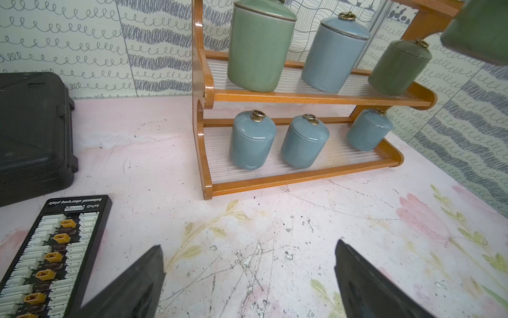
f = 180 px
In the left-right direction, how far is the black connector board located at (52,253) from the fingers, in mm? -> Estimate: 215 millimetres left.
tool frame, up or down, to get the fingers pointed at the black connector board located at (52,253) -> Move down.
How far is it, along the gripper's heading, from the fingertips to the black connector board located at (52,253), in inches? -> Around 2.5 inches forward.
